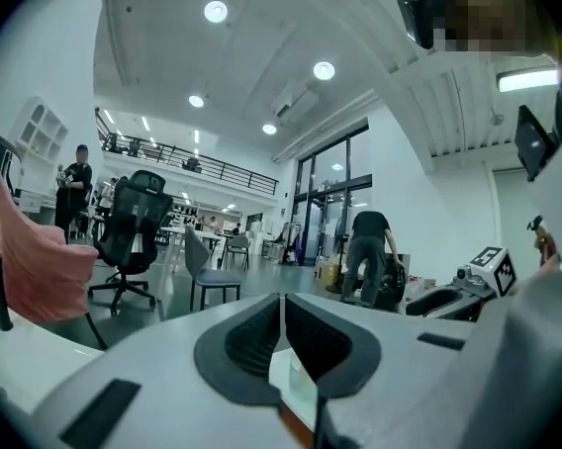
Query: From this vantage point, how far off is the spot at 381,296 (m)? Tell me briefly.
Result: I'd estimate 1.88 m.
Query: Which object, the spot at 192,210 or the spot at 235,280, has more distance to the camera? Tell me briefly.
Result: The spot at 192,210 is farther.
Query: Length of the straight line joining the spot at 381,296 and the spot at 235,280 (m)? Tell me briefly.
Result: roughly 2.10 m
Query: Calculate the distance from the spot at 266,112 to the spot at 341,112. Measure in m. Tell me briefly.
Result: Around 2.83 m.
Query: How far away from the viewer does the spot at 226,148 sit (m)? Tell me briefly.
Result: The depth is 5.88 m.
